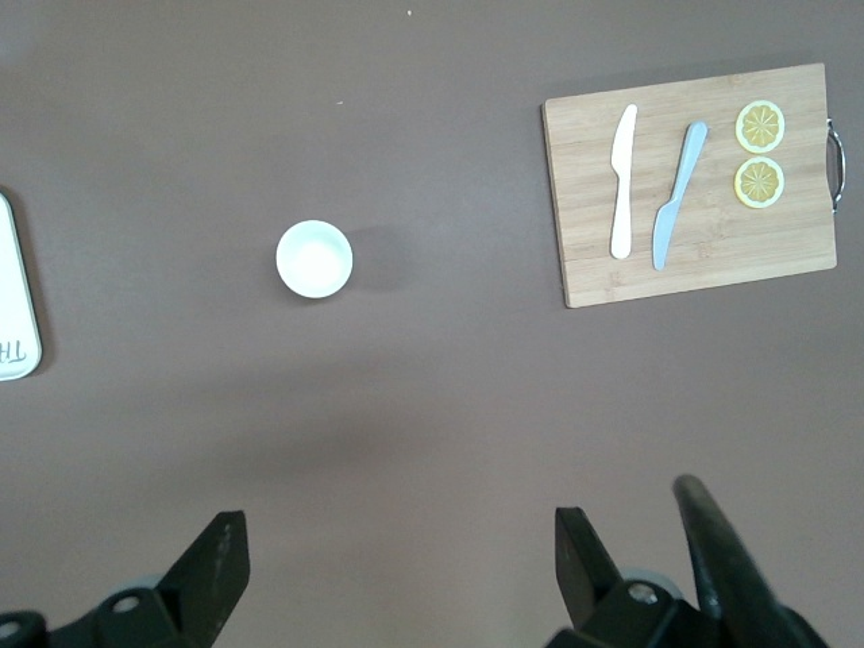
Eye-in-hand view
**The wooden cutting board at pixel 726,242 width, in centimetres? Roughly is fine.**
32 cm

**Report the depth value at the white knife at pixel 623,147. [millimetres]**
588 mm.

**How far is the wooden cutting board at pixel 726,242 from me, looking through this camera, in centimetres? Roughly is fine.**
Maybe 61 cm.

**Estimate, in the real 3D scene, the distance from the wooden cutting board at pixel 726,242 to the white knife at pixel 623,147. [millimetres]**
Around 166 mm, point to point.

